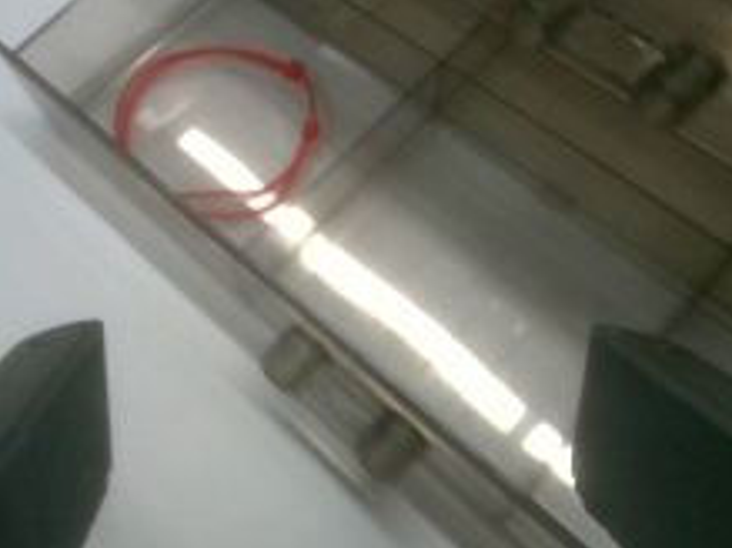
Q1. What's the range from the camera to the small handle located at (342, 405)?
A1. 14.0 cm.

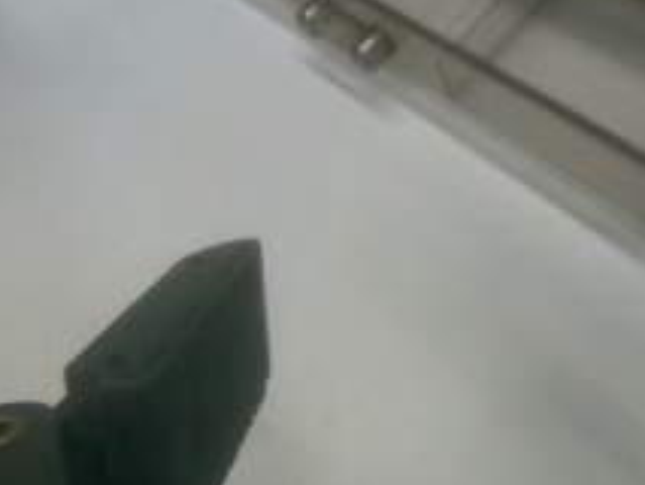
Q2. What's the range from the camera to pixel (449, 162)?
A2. 19.0 cm.

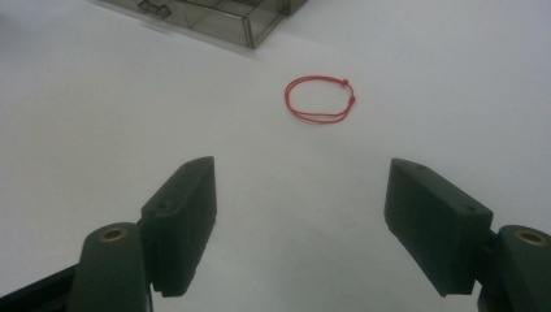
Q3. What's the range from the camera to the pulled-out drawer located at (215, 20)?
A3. 25.2 cm.

